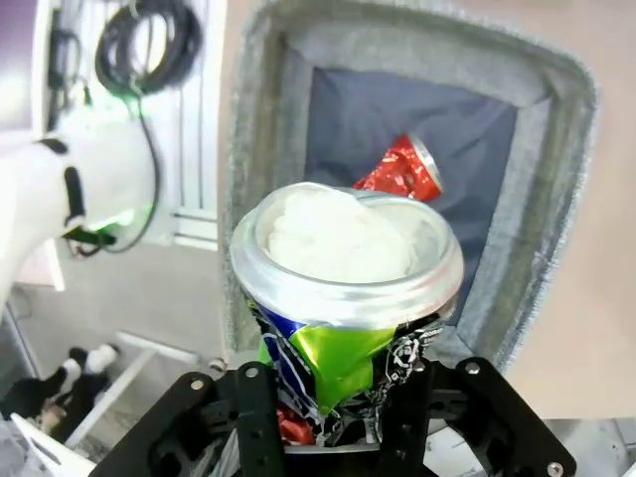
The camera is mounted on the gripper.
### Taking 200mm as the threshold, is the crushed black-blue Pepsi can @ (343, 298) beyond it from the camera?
no

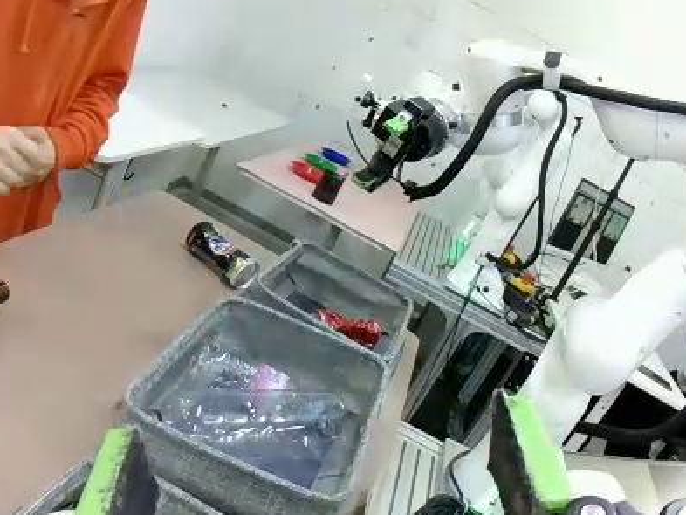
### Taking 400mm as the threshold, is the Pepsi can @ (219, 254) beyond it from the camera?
yes

